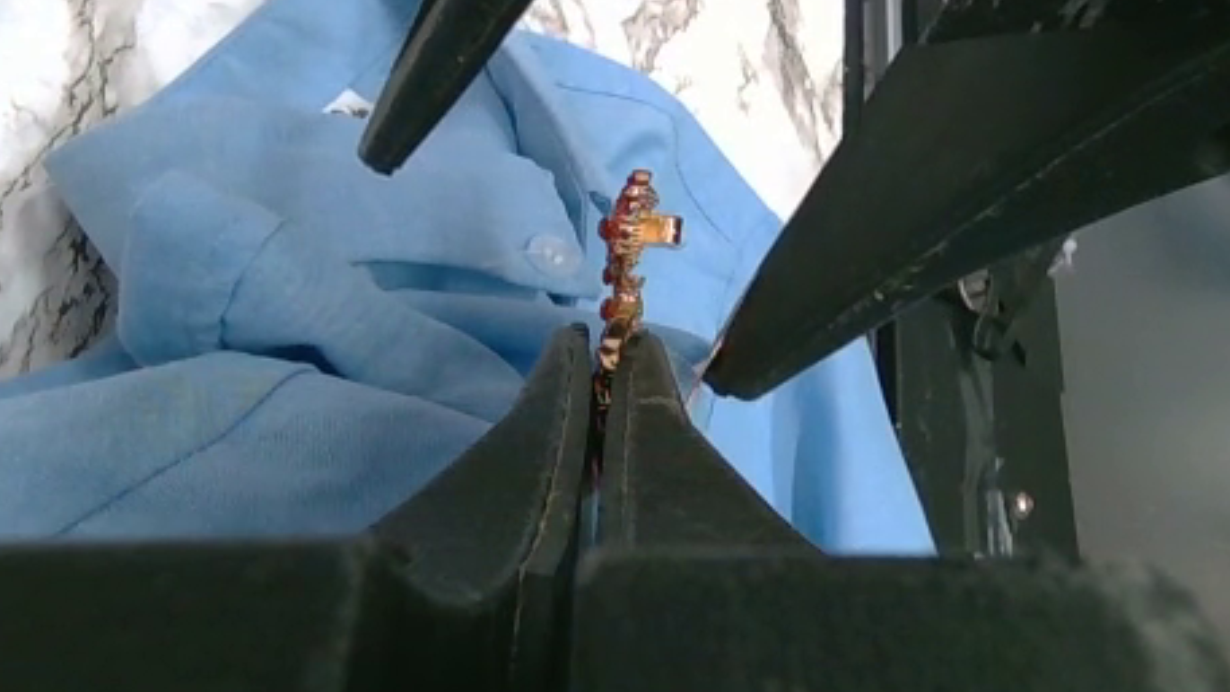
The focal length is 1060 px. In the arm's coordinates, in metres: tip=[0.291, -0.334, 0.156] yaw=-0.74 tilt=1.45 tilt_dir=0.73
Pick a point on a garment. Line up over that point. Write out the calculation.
Garment: at (329, 319)
Where the gripper would land: (254, 541)
Gap right in the picture ≈ -0.026 m (measured parallel to the ground, though from here the point appears right of the landing spot)
Gap up in the picture ≈ 0.013 m
Picture right, in the arm's axes = (cos(yaw), sin(yaw)) = (cos(-0.74), sin(-0.74)) = (0.738, -0.674)
Picture up, in the arm's axes = (-sin(yaw), cos(yaw)) = (0.674, 0.738)
Move = gap right * picture right + gap up * picture up = -0.026 * (0.738, -0.674) + 0.013 * (0.674, 0.738) = (-0.010, 0.027) m
Target = tip + move = (0.291, -0.334) + (-0.010, 0.027) = (0.281, -0.307) m
Distance to move = sqrt((-0.010)^2 + 0.027^2) = 0.029 m
Lined up before the move (within 0.02 m)? 0.029 >= 0.02, so no
